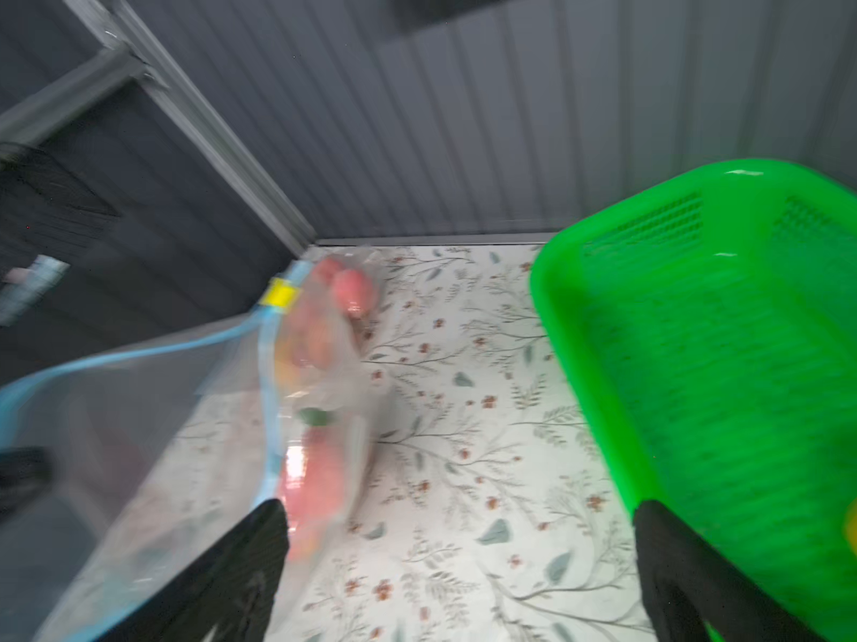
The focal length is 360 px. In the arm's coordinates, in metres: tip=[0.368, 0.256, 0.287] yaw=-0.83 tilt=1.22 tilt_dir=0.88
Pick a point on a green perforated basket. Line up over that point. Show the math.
Green perforated basket: at (771, 335)
Spot straight below the gripper: (585, 613)
Error right in the picture ≈ 0.217 m
Error up in the picture ≈ 0.192 m
Picture right, in the arm's axes = (cos(yaw), sin(yaw)) = (cos(-0.83), sin(-0.83)) = (0.675, -0.738)
Picture up, in the arm's axes = (-sin(yaw), cos(yaw)) = (0.738, 0.675)
Move = error right × picture right + error up × picture up = 0.217 × (0.675, -0.738) + 0.192 × (0.738, 0.675) = (0.288, -0.031) m
Goal = tip + move = (0.368, 0.256) + (0.288, -0.031) = (0.656, 0.225) m
Distance to move = √(0.288² + (-0.031)²) = 0.290 m
Lined up to begin with (within 0.02 m)? 0.290 ≥ 0.02, so no
